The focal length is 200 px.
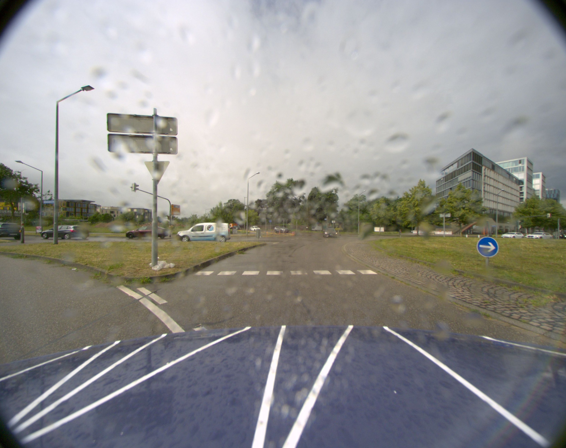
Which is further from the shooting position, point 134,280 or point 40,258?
point 40,258

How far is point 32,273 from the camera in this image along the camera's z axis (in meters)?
6.74

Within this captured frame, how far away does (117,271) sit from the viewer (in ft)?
20.4

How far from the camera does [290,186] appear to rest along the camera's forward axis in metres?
73.3

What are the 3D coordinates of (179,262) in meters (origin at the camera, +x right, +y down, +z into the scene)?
(-3.77, 1.29, 7.18)

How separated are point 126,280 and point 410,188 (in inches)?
2283

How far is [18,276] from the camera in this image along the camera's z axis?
251 inches

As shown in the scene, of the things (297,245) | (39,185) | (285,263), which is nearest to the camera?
(285,263)

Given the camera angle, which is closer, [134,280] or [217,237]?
[134,280]

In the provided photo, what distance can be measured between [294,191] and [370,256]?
220 ft

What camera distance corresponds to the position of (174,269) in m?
6.65

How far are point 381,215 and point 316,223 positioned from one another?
62.2 feet

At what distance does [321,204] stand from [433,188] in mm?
27103

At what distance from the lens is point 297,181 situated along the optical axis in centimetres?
7433

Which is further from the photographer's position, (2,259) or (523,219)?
(523,219)

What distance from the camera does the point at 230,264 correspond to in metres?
8.59

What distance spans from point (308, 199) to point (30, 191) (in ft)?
197

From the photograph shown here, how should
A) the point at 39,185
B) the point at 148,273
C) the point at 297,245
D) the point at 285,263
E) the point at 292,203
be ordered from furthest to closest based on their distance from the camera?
1. the point at 292,203
2. the point at 39,185
3. the point at 297,245
4. the point at 285,263
5. the point at 148,273

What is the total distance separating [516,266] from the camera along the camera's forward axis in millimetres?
6765

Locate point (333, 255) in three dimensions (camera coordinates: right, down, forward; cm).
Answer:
(276, 159, 1097)

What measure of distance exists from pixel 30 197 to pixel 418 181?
73.3 m

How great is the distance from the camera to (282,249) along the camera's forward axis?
13.7 meters

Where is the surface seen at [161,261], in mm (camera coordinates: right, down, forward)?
(-4835, 1398, 7864)
